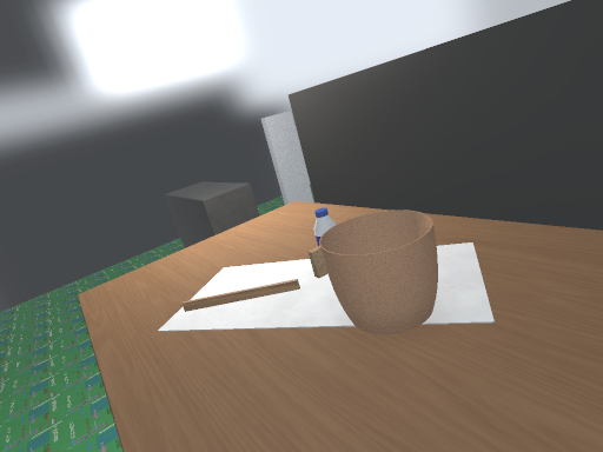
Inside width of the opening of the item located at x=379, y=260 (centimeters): 18.2
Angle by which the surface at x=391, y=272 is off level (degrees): 89
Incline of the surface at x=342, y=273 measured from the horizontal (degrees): 88
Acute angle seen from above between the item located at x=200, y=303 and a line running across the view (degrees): 4
